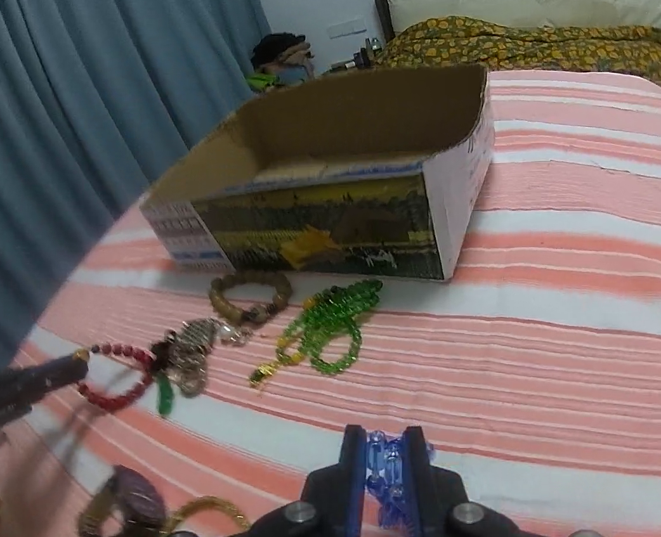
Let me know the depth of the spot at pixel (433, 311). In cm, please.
22.9 centimetres

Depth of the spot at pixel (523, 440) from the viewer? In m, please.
0.151 metres

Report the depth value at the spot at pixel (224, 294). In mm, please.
319 millimetres

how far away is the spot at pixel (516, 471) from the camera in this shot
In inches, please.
5.6 inches

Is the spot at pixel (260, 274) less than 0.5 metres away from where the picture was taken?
Yes

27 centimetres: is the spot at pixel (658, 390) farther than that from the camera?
No

